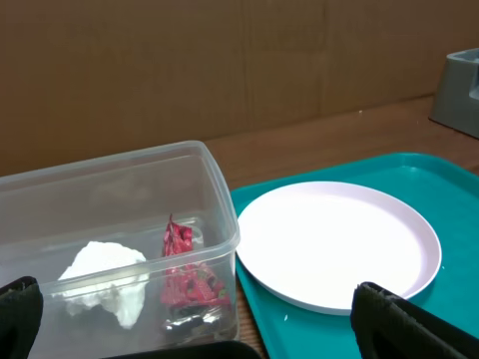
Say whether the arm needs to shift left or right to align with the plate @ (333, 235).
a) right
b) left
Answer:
a) right
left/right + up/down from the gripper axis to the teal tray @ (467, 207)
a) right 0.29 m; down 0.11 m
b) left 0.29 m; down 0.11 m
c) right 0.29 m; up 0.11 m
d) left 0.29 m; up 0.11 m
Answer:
a) right 0.29 m; down 0.11 m
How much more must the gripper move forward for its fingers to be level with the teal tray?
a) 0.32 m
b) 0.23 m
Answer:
b) 0.23 m
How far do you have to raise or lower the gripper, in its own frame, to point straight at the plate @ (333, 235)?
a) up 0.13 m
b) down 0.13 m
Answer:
b) down 0.13 m
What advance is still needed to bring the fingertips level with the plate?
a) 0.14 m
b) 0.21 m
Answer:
b) 0.21 m
